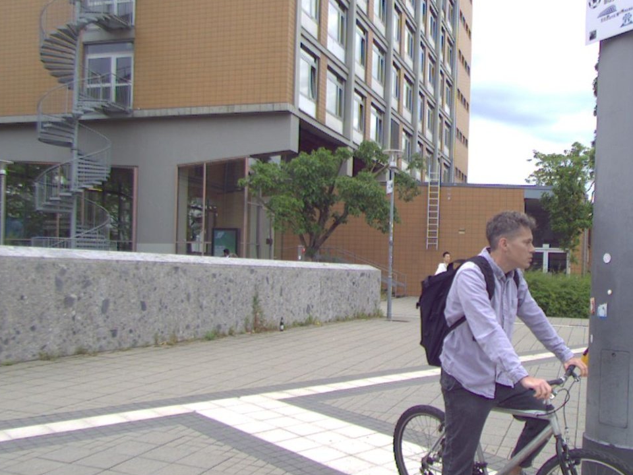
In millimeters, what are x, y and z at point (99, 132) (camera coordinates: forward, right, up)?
(31639, -9791, 4556)

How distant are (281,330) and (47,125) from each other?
2426cm

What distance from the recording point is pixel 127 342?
9904 mm

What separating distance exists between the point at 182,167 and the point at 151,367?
23148 millimetres

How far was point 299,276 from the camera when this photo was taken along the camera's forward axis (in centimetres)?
1381

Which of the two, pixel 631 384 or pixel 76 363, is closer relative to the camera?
pixel 631 384

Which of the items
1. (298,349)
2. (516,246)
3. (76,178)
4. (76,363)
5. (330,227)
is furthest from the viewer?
(76,178)

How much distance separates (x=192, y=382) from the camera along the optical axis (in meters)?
7.28

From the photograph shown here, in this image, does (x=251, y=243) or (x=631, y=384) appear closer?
(x=631, y=384)

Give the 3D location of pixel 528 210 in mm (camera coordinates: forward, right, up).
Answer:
(3132, 1041, 128)

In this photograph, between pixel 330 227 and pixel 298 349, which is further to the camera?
pixel 330 227

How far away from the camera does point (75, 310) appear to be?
360 inches

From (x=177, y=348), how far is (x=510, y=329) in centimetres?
739

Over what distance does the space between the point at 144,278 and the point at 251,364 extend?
251cm

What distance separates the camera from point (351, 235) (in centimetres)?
3053

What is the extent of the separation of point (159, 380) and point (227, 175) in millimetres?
29591

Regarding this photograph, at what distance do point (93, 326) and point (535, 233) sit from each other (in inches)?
298

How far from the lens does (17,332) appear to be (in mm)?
8446

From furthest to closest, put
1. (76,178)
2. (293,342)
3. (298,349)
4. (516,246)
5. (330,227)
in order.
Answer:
(76,178) > (330,227) > (293,342) > (298,349) > (516,246)

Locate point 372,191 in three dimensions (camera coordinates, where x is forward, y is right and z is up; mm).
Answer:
(24769, 2174, 1658)

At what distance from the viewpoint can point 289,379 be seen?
7664 mm

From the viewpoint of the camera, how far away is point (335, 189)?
27.6 meters

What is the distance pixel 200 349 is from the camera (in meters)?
9.85
